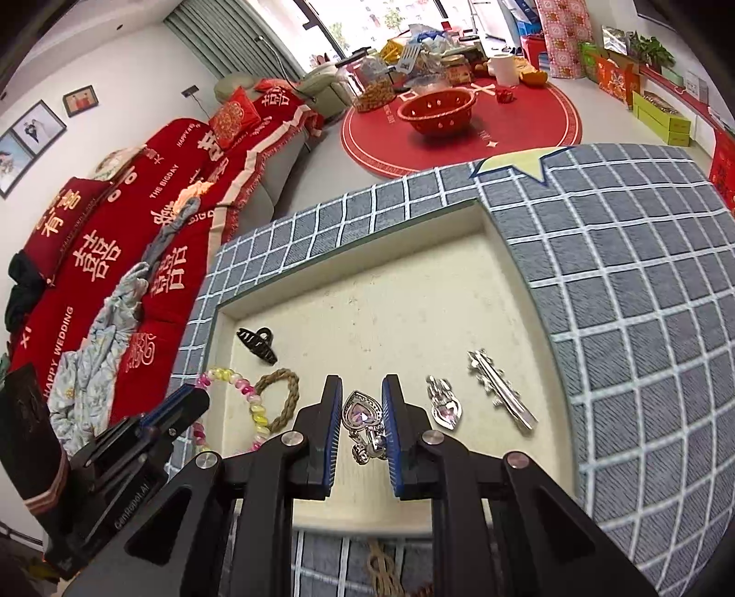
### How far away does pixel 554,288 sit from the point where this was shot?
16.7 centimetres

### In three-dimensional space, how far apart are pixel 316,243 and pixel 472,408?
24.4 centimetres

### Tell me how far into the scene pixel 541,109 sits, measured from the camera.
42.6 centimetres

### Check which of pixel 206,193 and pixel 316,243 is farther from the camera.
pixel 206,193

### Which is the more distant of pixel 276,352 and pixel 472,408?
pixel 276,352

